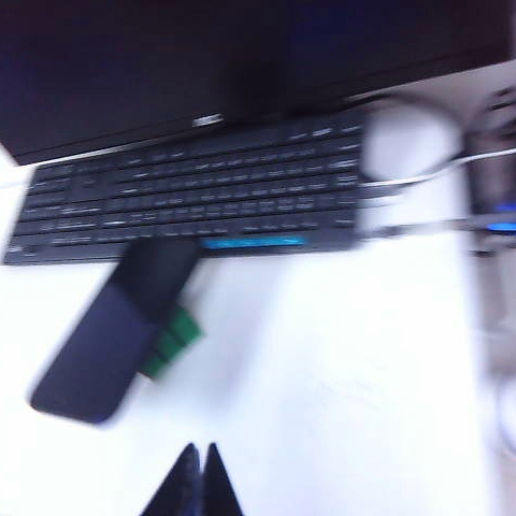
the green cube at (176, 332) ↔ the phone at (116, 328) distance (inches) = 2.0
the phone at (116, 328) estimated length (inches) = 6.4
